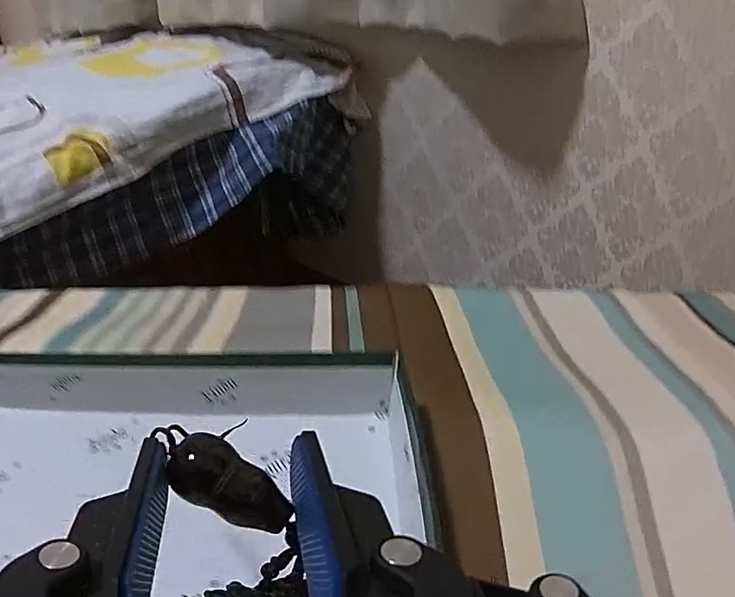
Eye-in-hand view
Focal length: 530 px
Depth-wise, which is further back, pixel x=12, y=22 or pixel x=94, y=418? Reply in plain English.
That would be pixel x=12, y=22.

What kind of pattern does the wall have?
The wall has a diamond lattice pattern with ornate floral-like motifs inside.

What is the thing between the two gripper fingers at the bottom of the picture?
A dark, shiny gourd-shaped ornament on a cord

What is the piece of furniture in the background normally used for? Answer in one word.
Sleeping

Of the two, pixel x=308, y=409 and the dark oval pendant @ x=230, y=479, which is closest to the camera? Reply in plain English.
The dark oval pendant @ x=230, y=479 is nearer the lens.

